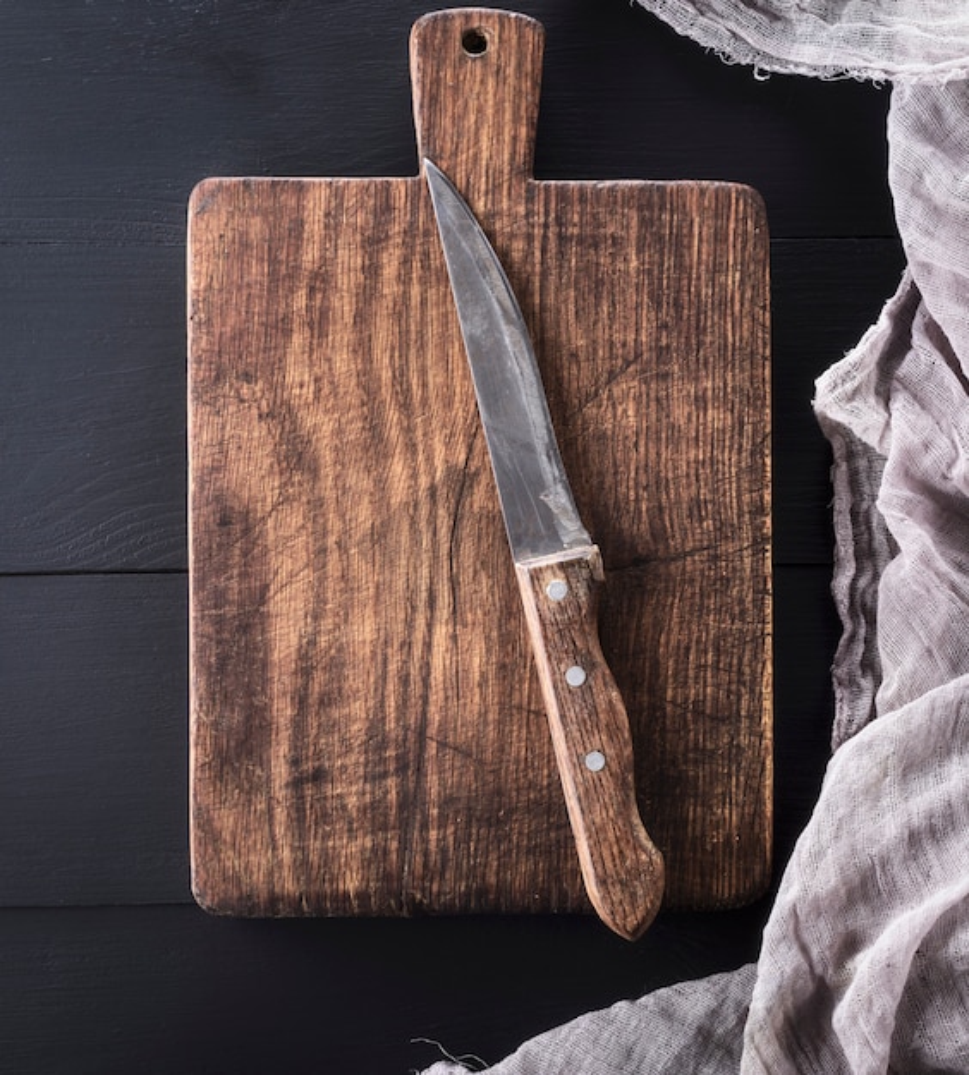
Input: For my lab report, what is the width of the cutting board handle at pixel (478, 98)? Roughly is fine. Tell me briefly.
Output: Around 4 cm across.
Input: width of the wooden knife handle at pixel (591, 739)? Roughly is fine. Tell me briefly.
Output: About 2 cm.
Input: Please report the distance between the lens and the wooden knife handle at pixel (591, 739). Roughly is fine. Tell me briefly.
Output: Roughly 62 cm from the viewpoint.
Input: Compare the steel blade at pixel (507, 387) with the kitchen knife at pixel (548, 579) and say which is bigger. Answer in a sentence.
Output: The kitchen knife is physically larger.
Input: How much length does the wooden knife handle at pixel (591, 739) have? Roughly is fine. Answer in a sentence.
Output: I'd say 13 cm.
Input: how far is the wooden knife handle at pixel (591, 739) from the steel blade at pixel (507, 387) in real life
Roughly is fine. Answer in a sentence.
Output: I'd say 12 cm.
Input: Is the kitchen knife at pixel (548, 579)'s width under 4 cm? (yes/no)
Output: yes
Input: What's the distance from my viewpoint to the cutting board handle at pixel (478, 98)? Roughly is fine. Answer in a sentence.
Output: The cutting board handle at pixel (478, 98) sits about 64 cm away.
